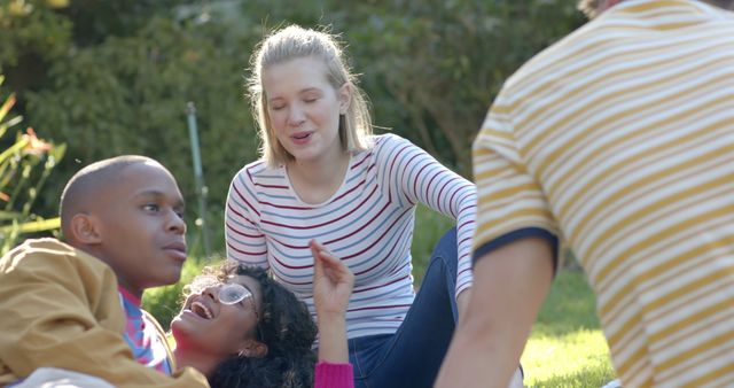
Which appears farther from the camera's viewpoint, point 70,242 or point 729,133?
point 70,242

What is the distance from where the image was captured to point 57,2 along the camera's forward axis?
8.62 m

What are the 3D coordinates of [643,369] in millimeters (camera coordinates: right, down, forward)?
(454, 287, 2053)

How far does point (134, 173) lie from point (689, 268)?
5.17 feet

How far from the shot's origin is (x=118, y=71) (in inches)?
353

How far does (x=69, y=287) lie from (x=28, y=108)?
627cm

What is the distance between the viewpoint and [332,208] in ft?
13.4

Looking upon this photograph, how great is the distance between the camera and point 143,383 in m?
2.59

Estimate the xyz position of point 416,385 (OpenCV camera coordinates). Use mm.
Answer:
(159, 607, 3979)

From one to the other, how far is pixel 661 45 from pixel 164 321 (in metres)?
4.37

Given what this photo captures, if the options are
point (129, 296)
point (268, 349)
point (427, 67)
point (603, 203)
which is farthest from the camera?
point (427, 67)

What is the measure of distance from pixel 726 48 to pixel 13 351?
1.54 metres

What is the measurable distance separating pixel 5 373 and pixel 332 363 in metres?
1.11

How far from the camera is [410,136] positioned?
10.3 meters

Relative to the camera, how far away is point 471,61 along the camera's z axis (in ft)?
32.6

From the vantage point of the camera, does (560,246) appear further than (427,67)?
No

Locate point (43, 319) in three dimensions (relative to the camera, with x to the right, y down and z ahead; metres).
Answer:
(-0.67, 0.26, 2.58)

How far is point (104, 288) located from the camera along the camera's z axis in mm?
2791

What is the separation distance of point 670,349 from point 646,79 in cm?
43

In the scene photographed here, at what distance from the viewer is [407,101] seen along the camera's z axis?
10117 mm

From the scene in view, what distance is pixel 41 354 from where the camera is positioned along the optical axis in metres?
2.57

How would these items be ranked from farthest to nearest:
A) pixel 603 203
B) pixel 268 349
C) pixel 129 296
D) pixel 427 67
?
pixel 427 67, pixel 268 349, pixel 129 296, pixel 603 203

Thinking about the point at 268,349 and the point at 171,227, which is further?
the point at 268,349
